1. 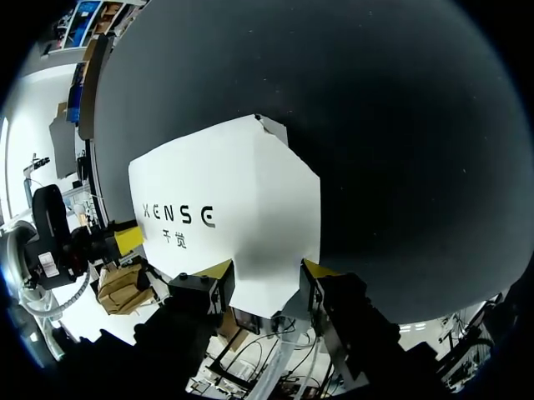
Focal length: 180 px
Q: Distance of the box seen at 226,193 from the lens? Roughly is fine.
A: About 11 centimetres
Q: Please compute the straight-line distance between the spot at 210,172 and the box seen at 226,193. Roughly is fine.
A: About 2 centimetres
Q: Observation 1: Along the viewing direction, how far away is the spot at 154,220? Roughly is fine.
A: About 16 centimetres
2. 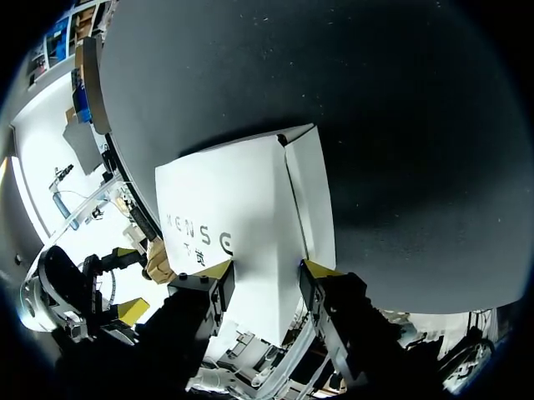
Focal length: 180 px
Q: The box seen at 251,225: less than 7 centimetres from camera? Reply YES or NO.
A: NO
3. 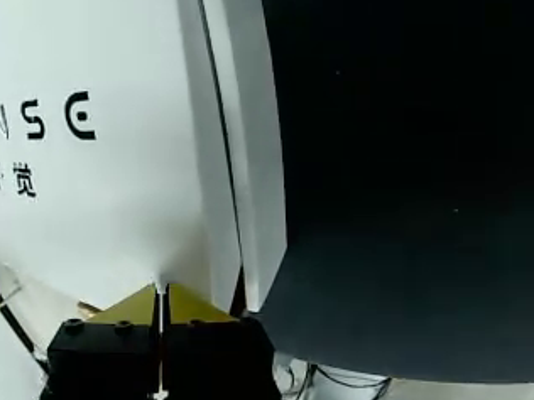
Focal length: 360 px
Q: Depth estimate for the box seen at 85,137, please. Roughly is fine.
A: About 9 centimetres
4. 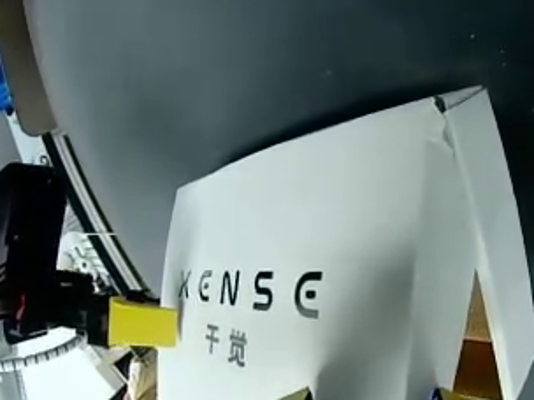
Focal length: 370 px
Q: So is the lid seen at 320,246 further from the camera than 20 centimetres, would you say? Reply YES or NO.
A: NO
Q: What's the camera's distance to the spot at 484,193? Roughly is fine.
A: About 11 centimetres
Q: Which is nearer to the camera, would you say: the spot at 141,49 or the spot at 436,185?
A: The spot at 436,185
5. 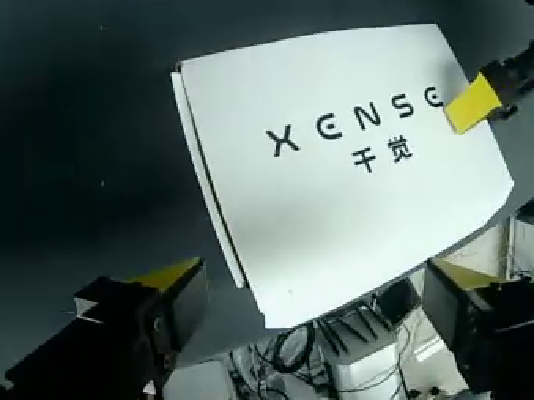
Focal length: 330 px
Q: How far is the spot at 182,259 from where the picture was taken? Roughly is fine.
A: About 24 centimetres
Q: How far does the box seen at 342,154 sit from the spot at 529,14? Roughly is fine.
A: About 38 centimetres
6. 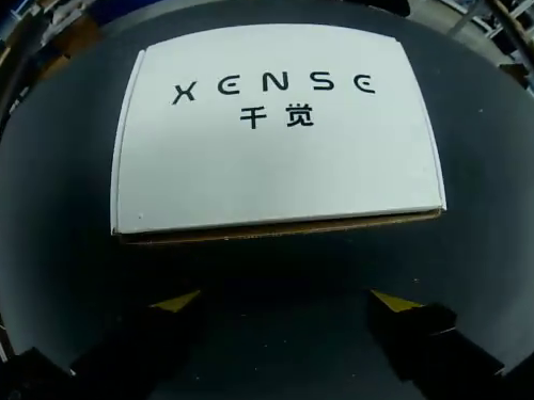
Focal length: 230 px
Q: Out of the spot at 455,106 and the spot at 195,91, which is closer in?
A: The spot at 195,91
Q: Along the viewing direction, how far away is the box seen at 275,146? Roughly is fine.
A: About 12 centimetres
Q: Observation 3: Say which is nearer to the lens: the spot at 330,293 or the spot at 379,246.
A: The spot at 379,246
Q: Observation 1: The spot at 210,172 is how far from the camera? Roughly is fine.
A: About 11 centimetres
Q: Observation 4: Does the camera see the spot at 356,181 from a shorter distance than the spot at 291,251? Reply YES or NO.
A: YES
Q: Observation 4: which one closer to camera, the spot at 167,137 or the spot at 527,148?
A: The spot at 527,148
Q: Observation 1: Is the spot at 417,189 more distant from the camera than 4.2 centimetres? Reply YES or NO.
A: YES
